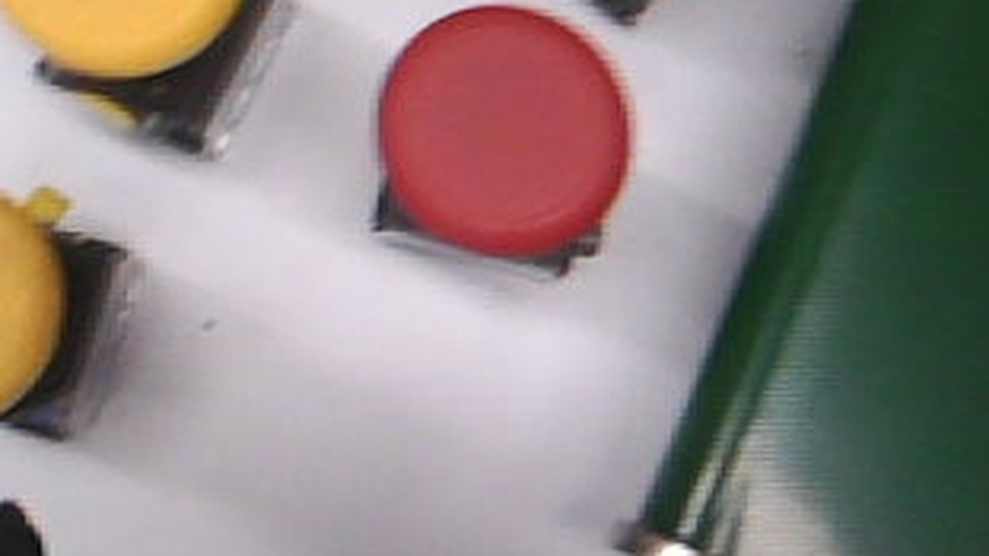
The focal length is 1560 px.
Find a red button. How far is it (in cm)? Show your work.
Position in the image: (504, 109)
Edge pixels: (380, 131), (628, 131)
Apparent size = 628 - 380 = 248 px
Real size ≈ 3.6 cm
Distance from the camera = focal length × real size / apparent size = 1560 × 3.6 / 248 = 22.6 cm
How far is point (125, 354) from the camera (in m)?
0.293
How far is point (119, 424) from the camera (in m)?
0.292
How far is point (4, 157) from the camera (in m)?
0.296
